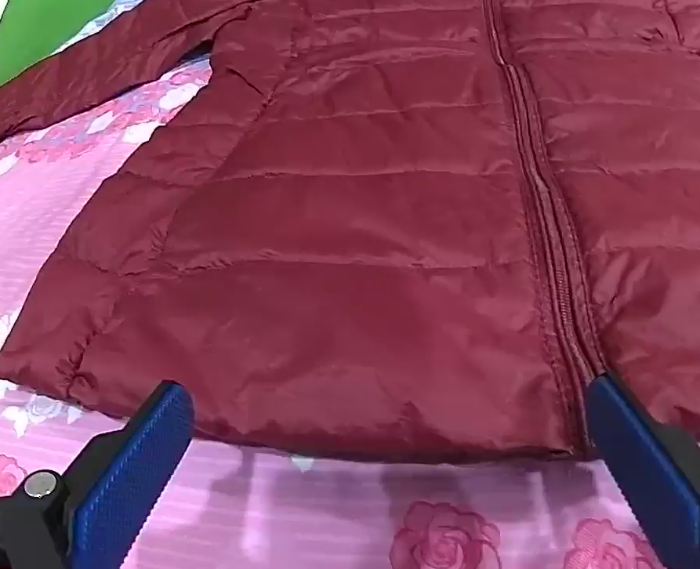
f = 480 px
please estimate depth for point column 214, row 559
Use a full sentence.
Measured from the camera, point column 214, row 559 is 5.9 inches away.
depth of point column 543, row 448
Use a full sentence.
The range from the camera to point column 543, row 448 is 5.4 inches.
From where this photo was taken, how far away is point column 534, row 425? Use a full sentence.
Relative to the camera, point column 534, row 425 sits at a depth of 5.6 inches.
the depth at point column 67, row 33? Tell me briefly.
Point column 67, row 33 sits 20.8 inches from the camera.
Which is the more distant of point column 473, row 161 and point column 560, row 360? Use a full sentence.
Of the two, point column 473, row 161 and point column 560, row 360, the farther is point column 473, row 161.
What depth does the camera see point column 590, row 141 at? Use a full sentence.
Relative to the camera, point column 590, row 141 sits at a depth of 9.2 inches.
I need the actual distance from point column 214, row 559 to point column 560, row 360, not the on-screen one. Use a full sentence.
The real-world distance between point column 214, row 559 and point column 560, row 360 is approximately 5.6 inches.
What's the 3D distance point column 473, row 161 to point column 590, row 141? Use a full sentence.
Taking depth into account, point column 473, row 161 and point column 590, row 141 are 2.8 inches apart.
